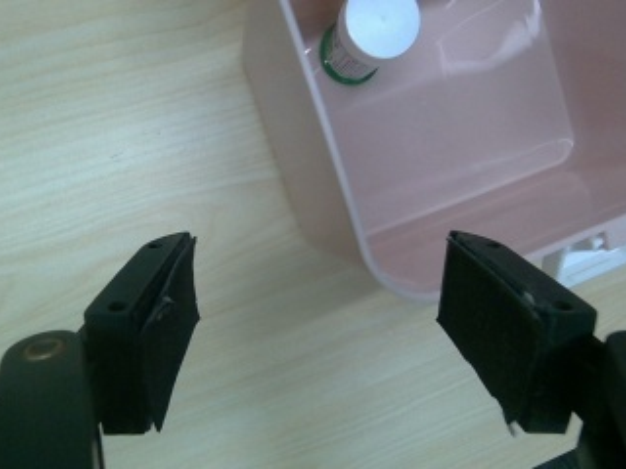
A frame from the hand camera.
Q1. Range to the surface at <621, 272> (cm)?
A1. Approximately 33 centimetres

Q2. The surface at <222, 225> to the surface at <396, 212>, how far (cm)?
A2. Approximately 11 centimetres

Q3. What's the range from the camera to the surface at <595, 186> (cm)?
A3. Approximately 25 centimetres

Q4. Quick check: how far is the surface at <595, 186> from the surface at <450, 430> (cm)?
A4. Approximately 19 centimetres

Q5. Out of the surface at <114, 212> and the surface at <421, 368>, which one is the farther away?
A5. The surface at <421, 368>

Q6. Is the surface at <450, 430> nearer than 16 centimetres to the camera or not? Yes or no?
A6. No

